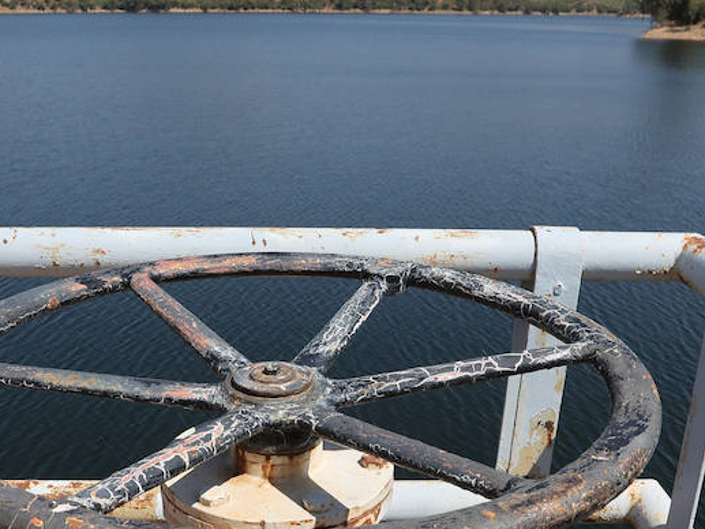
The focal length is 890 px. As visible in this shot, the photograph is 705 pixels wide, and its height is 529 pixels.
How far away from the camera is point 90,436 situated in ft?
27.3

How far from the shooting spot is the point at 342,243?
193 cm

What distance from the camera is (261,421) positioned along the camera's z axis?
1183 mm

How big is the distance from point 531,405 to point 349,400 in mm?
891

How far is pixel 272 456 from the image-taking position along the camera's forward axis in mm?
1246

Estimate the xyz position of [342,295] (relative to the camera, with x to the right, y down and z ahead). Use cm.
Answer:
(-15, 43, 1144)

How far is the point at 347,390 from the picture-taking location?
1307mm

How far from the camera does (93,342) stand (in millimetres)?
10329

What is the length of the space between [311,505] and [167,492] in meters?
0.22

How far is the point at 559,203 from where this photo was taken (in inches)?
693

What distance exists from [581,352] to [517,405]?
62 cm

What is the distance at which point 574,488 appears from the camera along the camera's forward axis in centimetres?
102

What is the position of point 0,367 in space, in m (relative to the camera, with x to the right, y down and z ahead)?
(-0.57, 0.17, 1.38)

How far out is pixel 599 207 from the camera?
17.6 m

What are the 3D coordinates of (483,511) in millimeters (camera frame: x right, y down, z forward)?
(141, 273, 964)

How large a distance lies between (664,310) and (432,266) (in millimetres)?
10947

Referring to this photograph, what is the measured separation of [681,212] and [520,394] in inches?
641
